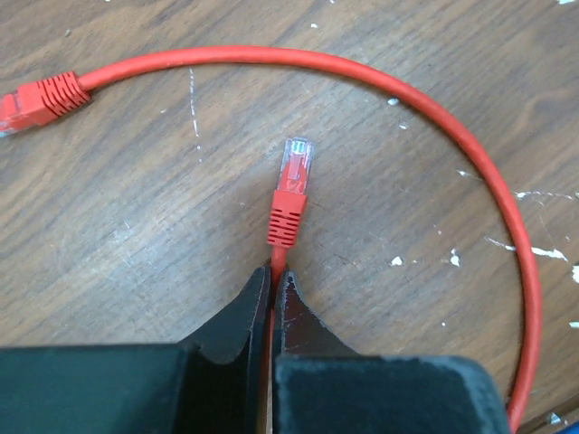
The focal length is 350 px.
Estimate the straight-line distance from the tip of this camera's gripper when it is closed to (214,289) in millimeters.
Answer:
28

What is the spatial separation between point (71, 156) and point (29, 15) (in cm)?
5.7

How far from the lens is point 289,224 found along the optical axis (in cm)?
14.0

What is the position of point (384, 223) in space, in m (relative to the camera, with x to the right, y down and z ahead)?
(0.038, 0.002, 0.151)

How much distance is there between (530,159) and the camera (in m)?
0.150

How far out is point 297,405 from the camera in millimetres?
30

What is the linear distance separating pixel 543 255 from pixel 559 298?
0.022 meters

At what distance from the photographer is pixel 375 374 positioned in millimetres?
31

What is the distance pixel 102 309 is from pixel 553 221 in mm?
201

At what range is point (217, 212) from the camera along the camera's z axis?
14.9 centimetres

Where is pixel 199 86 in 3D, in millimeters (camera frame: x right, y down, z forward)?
(-39, -55, 143)

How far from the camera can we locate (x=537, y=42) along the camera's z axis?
145mm

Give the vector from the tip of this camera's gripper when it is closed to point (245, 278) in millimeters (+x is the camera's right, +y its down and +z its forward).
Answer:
(-13, 1, 4)

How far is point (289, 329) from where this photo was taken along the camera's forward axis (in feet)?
0.278

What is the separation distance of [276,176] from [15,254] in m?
0.116

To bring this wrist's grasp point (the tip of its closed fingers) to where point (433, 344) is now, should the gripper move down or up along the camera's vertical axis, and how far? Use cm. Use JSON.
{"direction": "down", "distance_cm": 3.2}

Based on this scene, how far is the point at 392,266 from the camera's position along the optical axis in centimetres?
15.3

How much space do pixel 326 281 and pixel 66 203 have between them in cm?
11.5

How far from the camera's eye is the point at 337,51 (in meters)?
0.144

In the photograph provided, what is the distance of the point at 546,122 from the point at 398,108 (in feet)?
0.212

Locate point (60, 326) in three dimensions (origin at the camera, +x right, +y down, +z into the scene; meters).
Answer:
(-0.103, 0.047, 0.152)

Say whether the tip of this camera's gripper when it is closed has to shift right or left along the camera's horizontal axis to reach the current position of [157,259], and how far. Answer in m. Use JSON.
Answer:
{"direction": "left", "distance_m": 0.051}
